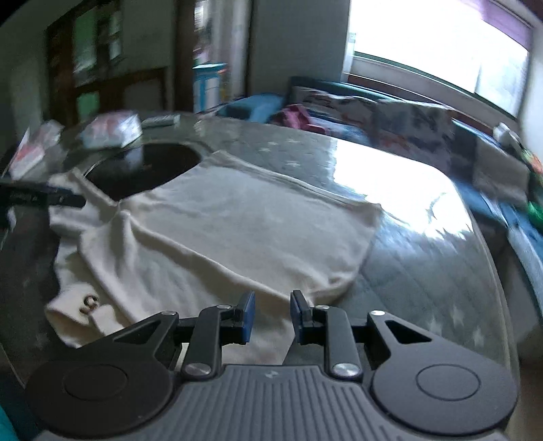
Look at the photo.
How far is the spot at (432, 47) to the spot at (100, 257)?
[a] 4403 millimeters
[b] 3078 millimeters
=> b
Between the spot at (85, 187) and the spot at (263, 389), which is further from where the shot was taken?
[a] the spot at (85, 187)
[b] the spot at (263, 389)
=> a
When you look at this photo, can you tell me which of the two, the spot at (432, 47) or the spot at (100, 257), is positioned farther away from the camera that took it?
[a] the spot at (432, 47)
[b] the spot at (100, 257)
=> a
